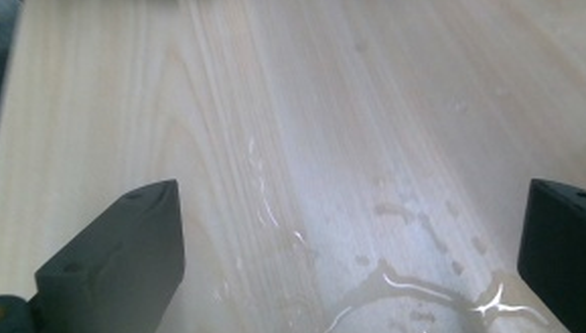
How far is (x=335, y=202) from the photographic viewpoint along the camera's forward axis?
0.15 metres

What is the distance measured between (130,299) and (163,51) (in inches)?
6.00

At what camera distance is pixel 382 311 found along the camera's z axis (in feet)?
0.41

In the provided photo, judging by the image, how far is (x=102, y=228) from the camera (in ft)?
0.22

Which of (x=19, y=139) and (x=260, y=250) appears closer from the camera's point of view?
(x=260, y=250)

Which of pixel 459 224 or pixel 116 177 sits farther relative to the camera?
pixel 116 177

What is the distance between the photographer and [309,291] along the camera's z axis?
13.0cm

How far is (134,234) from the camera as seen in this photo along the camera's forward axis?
0.223 ft

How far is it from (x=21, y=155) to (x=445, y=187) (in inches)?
6.19

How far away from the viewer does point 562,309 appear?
0.250 feet

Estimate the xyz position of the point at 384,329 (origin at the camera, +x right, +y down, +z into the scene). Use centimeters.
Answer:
(2.6, 4.6, 12.2)

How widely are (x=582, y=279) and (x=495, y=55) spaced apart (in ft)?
0.42

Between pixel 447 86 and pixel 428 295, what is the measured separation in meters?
0.08

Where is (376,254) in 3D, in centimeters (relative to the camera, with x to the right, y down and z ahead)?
(2.6, 2.7, 13.4)

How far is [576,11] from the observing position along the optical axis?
18.5 cm

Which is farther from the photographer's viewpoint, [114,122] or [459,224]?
[114,122]

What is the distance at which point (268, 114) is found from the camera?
17.0cm

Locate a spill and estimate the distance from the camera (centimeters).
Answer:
[380,285], 12.9 centimeters
